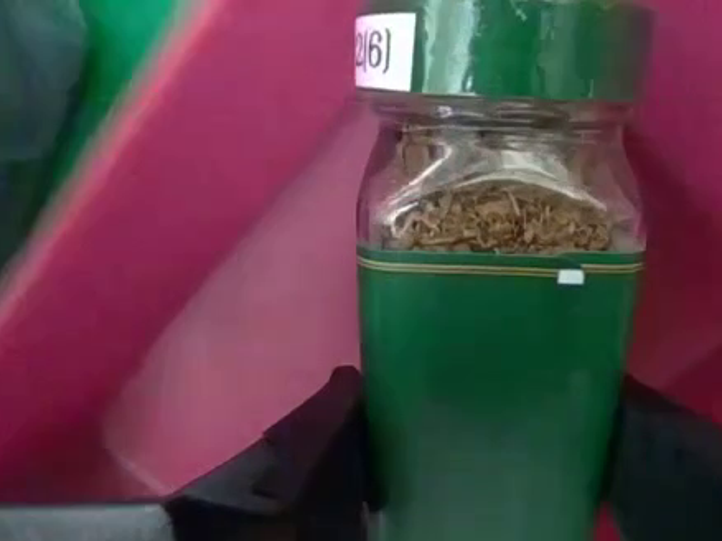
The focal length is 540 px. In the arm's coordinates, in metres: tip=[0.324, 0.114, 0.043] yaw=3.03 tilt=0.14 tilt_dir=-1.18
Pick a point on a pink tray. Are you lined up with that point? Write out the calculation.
Pink tray: at (192, 314)
Spot straight below the gripper: (476, 394)
Gap right in the picture ≈ -0.076 m
Gap up in the picture ≈ 0.009 m
Picture right, in the arm's axes = (cos(yaw), sin(yaw)) = (cos(3.03), sin(3.03)) = (-0.994, 0.111)
Picture up, in the arm's axes = (-sin(yaw), cos(yaw)) = (-0.111, -0.994)
Move = gap right * picture right + gap up * picture up = -0.076 * (-0.994, 0.111) + 0.009 * (-0.111, -0.994) = (0.075, -0.017) m
Target = tip + move = (0.324, 0.114) + (0.075, -0.017) = (0.399, 0.097) m
Distance to move = sqrt(0.075^2 + (-0.017)^2) = 0.077 m
Lined up (within 0.02 m)? 0.077 >= 0.02, so no
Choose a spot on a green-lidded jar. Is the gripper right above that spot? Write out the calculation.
Green-lidded jar: at (496, 297)
Spot straight below the gripper: (476, 394)
Gap right in the picture ≈ 0.002 m
Gap up in the picture ≈ 0.027 m
Picture right, in the arm's axes = (cos(yaw), sin(yaw)) = (cos(3.03), sin(3.03)) = (-0.994, 0.111)
Picture up, in the arm's axes = (-sin(yaw), cos(yaw)) = (-0.111, -0.994)
Move = gap right * picture right + gap up * picture up = 0.002 * (-0.994, 0.111) + 0.027 * (-0.111, -0.994) = (-0.005, -0.027) m
Target = tip + move = (0.324, 0.114) + (-0.005, -0.027) = (0.319, 0.087) m
Distance to move = sqrt((-0.005)^2 + (-0.027)^2) = 0.027 m
Lined up (within 0.02 m)? 0.027 >= 0.02, so no
